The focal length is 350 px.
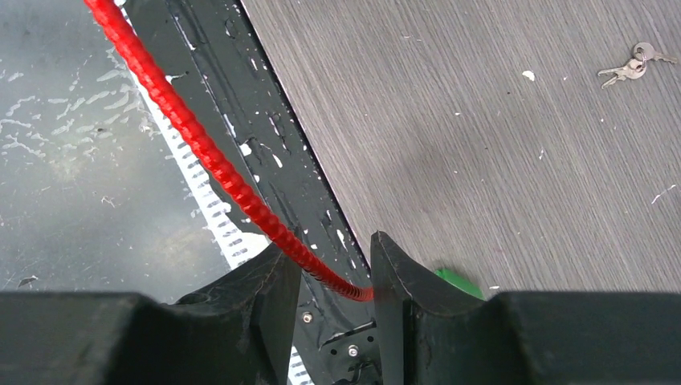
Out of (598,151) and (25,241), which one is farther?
(25,241)

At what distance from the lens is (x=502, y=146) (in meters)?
0.29

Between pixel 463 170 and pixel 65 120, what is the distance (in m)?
0.40

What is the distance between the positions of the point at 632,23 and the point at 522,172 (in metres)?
0.14

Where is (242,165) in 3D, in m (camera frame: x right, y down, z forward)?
(-0.095, -0.027, 0.333)

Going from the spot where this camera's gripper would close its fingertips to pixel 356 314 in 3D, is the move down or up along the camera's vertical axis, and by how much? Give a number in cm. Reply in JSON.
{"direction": "down", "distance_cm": 10.1}

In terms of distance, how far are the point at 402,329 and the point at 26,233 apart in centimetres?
49.3

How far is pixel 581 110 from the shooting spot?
0.28 m

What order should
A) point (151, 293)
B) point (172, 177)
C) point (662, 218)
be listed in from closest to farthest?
point (662, 218) < point (172, 177) < point (151, 293)

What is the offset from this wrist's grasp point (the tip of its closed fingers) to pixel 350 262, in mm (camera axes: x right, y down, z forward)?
(11, 49, 183)

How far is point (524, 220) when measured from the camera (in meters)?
0.30

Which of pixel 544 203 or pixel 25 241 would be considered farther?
pixel 25 241

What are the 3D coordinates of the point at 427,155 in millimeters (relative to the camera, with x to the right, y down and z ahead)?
(75, -34, 305)

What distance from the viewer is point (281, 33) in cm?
31.1

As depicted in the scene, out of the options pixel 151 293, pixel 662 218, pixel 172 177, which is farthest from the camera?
pixel 151 293

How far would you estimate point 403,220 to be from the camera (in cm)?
31.8

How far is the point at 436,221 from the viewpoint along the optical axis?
1.026 ft

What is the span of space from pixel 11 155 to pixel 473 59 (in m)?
0.49

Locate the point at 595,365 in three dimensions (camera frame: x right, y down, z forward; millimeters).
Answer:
(23, 15, 31)

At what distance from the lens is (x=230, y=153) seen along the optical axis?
1.094 ft

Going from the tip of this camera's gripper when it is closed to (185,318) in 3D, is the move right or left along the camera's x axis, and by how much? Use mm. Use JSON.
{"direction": "left", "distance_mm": 17}

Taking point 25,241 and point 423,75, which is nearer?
point 423,75

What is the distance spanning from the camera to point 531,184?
294 mm

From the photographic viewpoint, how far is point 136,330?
0.03 metres

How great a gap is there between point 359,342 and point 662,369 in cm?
33.5

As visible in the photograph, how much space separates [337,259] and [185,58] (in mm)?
239

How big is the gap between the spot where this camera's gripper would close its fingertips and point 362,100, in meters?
0.19
